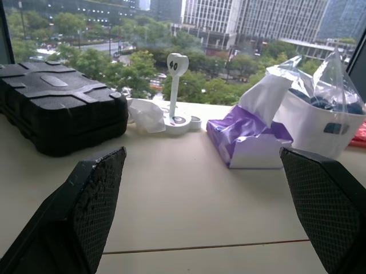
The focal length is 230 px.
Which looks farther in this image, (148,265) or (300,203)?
(148,265)

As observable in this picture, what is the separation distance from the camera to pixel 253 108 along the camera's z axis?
0.381 metres

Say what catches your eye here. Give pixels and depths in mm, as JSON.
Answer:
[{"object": "small white stand", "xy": [176, 85], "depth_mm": 433}]

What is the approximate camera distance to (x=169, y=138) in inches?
17.82

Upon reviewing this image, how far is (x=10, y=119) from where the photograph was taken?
0.393 m

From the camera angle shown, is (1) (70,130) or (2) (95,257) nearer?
(2) (95,257)

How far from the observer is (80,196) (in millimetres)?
61

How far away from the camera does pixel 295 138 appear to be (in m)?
0.420

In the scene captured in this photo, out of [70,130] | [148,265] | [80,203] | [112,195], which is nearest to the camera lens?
[80,203]

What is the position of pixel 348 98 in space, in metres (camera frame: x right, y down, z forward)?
(0.299, -0.072, 0.404)

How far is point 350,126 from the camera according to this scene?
1.279ft

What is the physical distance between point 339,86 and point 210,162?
0.268m

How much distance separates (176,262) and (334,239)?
0.640ft

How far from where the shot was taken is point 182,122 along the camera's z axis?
0.473 meters

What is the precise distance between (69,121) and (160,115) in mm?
152

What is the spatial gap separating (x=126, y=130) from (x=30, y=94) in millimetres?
179

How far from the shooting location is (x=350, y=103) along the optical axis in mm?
397

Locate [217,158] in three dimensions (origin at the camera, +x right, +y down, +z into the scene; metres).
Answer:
(0.062, 0.040, 0.417)
